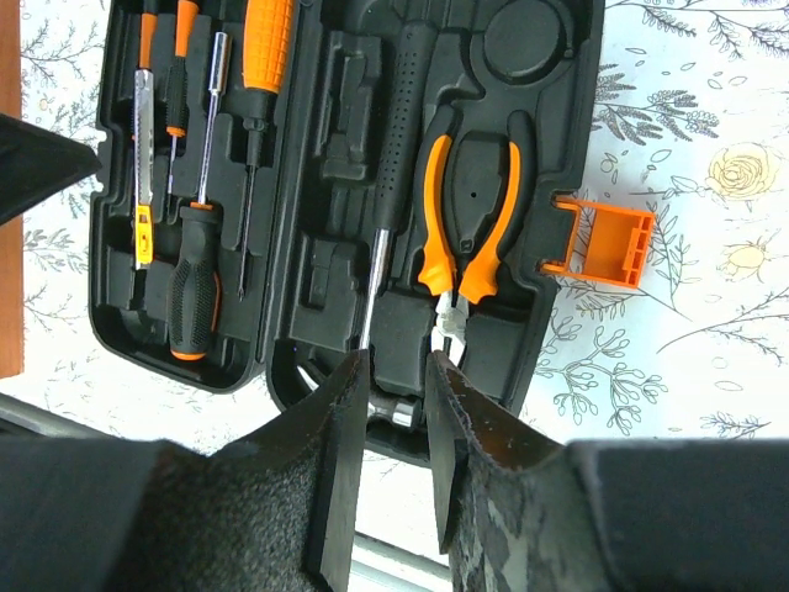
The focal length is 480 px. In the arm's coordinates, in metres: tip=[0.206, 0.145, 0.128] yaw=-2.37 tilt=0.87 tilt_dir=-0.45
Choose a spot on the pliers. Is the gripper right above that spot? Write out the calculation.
Pliers: pixel (477, 284)
Going straight down, the gripper lands at: (473, 326)
Error right in the image ≈ 0.002 m
Error up in the image ≈ 0.021 m
Image right, in the arm's axes = (cos(yaw), sin(yaw)) = (cos(-2.37), sin(-2.37)) = (-0.717, -0.697)
Image up, in the arm's axes = (-sin(yaw), cos(yaw)) = (0.697, -0.717)
Move = error right · image right + error up · image up = 0.002 · (-0.717, -0.697) + 0.021 · (0.697, -0.717) = (0.013, -0.016) m
Target = tip + move = (0.206, 0.145) + (0.013, -0.016) = (0.219, 0.129) m
Length of the move = √(0.013² + (-0.016)²) = 0.021 m
Lined up (within 0.02 m)? 0.021 ≥ 0.02, so no
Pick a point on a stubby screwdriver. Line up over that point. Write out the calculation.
Stubby screwdriver: pixel (192, 290)
Going straight down, the gripper lands at: (473, 326)
Error right in the image ≈ -0.171 m
Error up in the image ≈ 0.016 m
Image right, in the arm's axes = (cos(yaw), sin(yaw)) = (cos(-2.37), sin(-2.37)) = (-0.717, -0.697)
Image up, in the arm's axes = (-sin(yaw), cos(yaw)) = (0.697, -0.717)
Move = error right · image right + error up · image up = -0.171 · (-0.717, -0.697) + 0.016 · (0.697, -0.717) = (0.134, 0.108) m
Target = tip + move = (0.206, 0.145) + (0.134, 0.108) = (0.340, 0.253) m
Length of the move = √(0.134² + 0.108²) = 0.172 m
Already lined up (within 0.02 m)? 0.172 ≥ 0.02, so no
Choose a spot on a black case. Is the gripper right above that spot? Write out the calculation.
Black case: pixel (506, 56)
Going straight down, the gripper lands at: (473, 326)
Error right in the image ≈ 0.014 m
Error up in the image ≈ 0.129 m
Image right, in the arm's axes = (cos(yaw), sin(yaw)) = (cos(-2.37), sin(-2.37)) = (-0.717, -0.697)
Image up, in the arm's axes = (-sin(yaw), cos(yaw)) = (0.697, -0.717)
Move = error right · image right + error up · image up = 0.014 · (-0.717, -0.697) + 0.129 · (0.697, -0.717) = (0.080, -0.102) m
Target = tip + move = (0.206, 0.145) + (0.080, -0.102) = (0.286, 0.043) m
Length of the move = √(0.080² + (-0.102)²) = 0.130 m
Lined up (within 0.02 m)? 0.130 ≥ 0.02, so no
